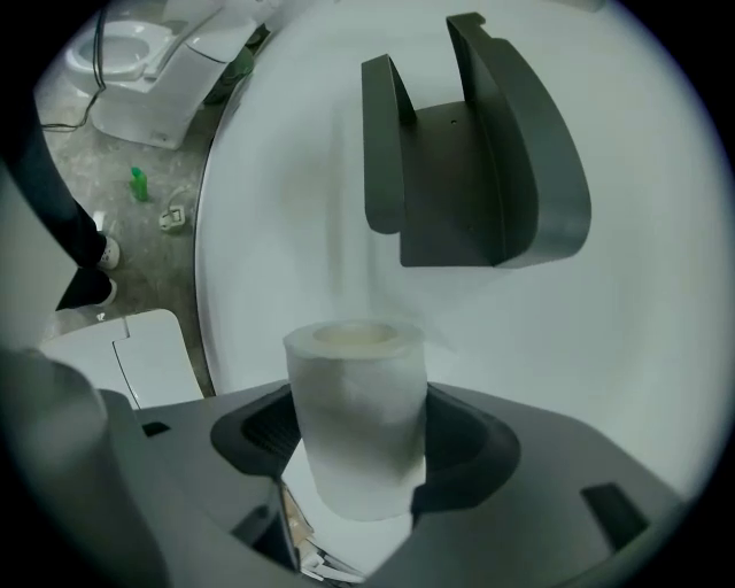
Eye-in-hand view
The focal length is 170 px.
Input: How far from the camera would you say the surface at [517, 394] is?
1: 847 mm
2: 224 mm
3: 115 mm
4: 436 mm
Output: 3
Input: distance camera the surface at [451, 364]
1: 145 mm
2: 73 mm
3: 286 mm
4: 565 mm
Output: 1
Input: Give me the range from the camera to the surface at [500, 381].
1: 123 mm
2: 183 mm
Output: 1
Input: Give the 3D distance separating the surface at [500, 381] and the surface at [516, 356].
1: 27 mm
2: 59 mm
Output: 1
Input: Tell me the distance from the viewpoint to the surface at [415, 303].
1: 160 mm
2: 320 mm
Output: 1
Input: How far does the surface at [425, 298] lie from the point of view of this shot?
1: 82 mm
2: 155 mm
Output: 2
